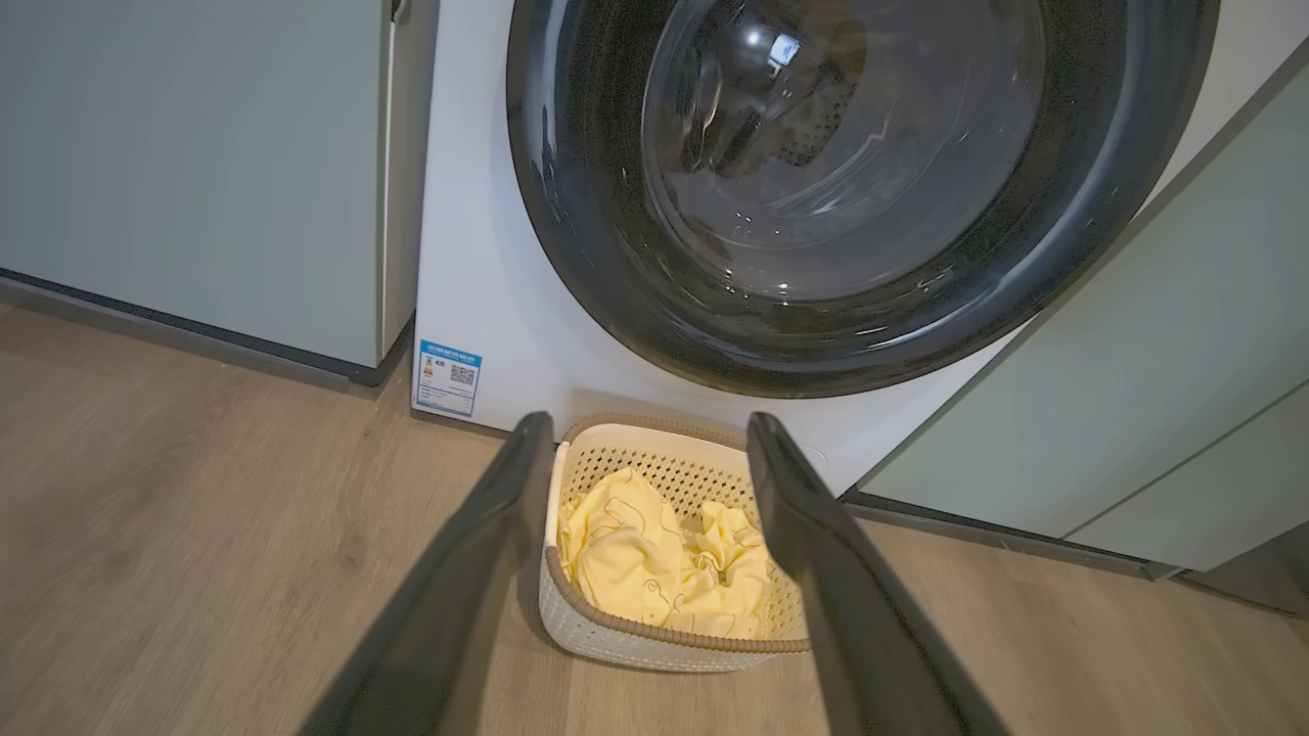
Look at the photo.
The horizontal direction the white sticker near (447, 366) must move in the image to reach the washing machine near (770, 195) is right.
Seen from the camera, the offset of the basket near (688, 458) from the white sticker near (447, 366) is 27.7cm right, 11.1cm down and 3.3cm forward.
Sliding the washing machine near (770, 195) over to the basket near (688, 458) would move it in the image in this vertical direction: down.
